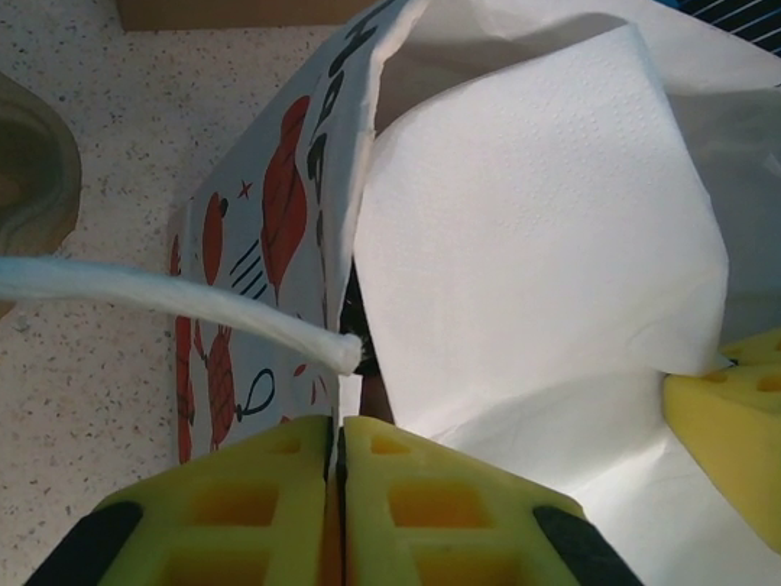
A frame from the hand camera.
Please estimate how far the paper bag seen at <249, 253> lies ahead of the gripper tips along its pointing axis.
~2.2 inches
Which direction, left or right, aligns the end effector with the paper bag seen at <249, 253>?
left
